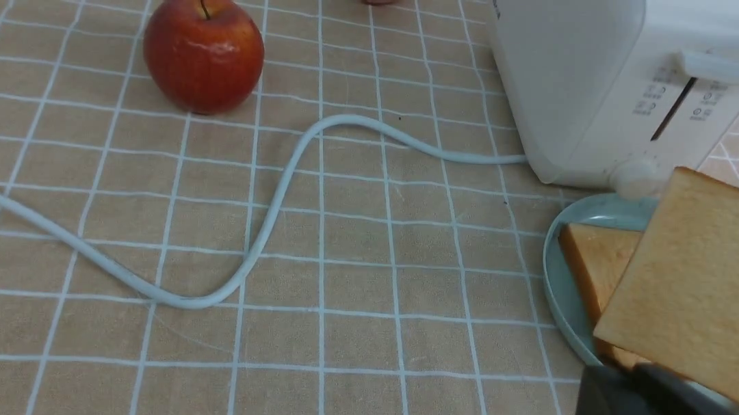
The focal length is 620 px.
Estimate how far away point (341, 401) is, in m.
0.346
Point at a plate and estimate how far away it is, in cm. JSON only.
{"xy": [607, 210], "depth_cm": 47.2}
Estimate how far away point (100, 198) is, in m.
0.381
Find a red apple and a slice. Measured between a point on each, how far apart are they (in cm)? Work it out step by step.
Red apple: pixel (202, 38), depth: about 39.9 cm
Slice: pixel (598, 247), depth: about 42.7 cm
Offset across the image: about 29.6 cm
Depth offset = 42.7 - 39.9 = 2.8 cm
Distance = sqrt(offset across the image^2 + depth offset^2) = sqrt(29.6^2 + 2.8^2) = 29.7 cm
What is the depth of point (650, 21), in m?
0.369
